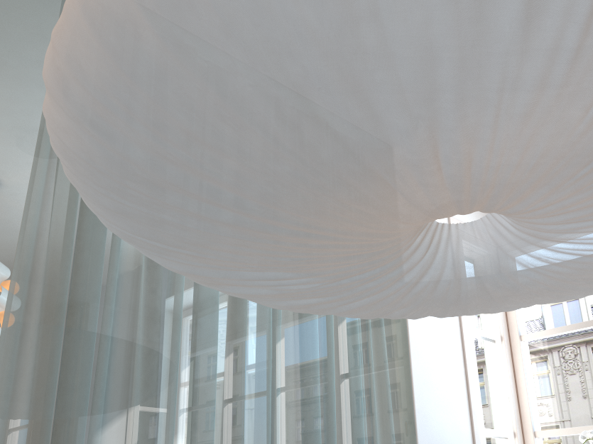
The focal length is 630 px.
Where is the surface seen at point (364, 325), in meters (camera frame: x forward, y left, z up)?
(2.70, -0.30, -0.45)

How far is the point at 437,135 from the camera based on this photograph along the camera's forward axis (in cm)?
80

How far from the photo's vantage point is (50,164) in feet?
6.32

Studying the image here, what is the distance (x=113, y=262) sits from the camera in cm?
196

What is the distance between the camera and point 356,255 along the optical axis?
45.0 inches

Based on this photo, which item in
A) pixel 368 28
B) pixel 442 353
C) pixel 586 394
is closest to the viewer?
pixel 368 28

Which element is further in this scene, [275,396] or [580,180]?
[275,396]

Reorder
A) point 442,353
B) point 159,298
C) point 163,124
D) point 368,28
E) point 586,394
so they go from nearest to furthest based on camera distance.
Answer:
point 368,28, point 163,124, point 159,298, point 442,353, point 586,394

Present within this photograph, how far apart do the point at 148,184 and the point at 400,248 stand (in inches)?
18.9

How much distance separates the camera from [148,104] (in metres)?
0.83

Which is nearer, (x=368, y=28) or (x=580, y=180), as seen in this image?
(x=368, y=28)

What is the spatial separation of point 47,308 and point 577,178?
1440mm

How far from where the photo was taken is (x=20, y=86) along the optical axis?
1945mm

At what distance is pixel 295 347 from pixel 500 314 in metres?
1.67

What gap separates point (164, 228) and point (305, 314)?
143 centimetres

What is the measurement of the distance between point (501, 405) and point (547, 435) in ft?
115

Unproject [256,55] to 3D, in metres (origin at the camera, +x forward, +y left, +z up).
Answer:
(0.73, 0.04, 0.19)

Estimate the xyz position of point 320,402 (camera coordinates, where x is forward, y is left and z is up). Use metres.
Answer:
(2.37, -0.09, -0.70)

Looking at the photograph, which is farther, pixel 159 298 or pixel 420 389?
pixel 420 389

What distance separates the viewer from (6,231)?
1759 mm

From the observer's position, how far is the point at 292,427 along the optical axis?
223 cm

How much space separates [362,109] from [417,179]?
163 millimetres

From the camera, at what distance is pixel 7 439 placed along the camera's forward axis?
157 cm
